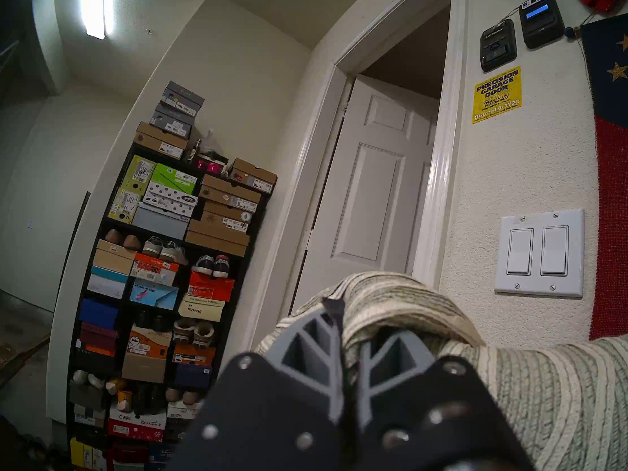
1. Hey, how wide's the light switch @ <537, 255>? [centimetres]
It's about 11.1 cm across.
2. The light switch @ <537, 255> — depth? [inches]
Its depth is about 13.5 in.
